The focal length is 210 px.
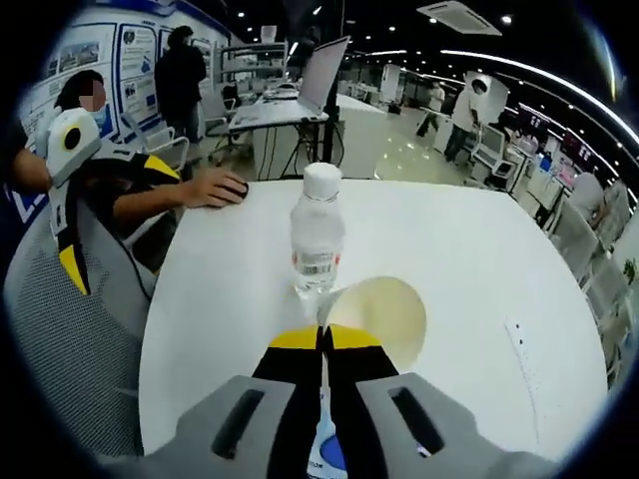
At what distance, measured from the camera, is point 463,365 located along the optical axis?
0.678 feet

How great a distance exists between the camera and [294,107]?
604 mm

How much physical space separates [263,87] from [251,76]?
50.6cm

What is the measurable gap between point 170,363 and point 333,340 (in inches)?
9.60

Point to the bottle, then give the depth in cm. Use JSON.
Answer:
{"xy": [318, 239], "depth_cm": 20.0}

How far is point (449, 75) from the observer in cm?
358.3

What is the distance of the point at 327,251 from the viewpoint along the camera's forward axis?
0.682 ft

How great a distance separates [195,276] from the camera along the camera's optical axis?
11.05 inches

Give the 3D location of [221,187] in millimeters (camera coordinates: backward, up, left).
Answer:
(-400, 103, 215)

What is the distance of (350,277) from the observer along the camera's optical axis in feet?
1.028

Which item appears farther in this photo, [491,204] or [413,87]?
[413,87]

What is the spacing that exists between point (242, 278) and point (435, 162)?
3.541m

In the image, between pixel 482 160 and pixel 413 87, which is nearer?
pixel 482 160

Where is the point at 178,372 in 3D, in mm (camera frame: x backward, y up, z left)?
(-172, -168, 178)

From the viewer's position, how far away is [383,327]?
125 millimetres

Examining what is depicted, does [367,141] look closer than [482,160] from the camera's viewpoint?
Yes

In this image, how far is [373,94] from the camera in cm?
452.0

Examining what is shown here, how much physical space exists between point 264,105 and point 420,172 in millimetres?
2468
